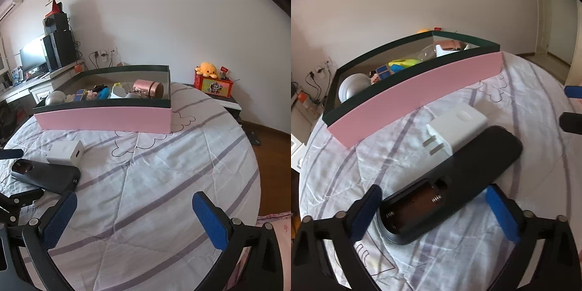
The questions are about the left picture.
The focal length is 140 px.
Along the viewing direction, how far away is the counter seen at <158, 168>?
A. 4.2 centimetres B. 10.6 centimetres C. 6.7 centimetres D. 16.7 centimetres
D
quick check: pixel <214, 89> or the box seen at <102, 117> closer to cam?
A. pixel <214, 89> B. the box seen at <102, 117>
B
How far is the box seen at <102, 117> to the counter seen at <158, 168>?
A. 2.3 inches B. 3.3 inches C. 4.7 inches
C
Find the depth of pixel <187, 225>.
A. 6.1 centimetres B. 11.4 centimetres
B
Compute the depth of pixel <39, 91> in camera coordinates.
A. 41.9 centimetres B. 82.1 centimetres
B
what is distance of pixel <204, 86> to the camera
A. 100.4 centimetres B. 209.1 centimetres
A
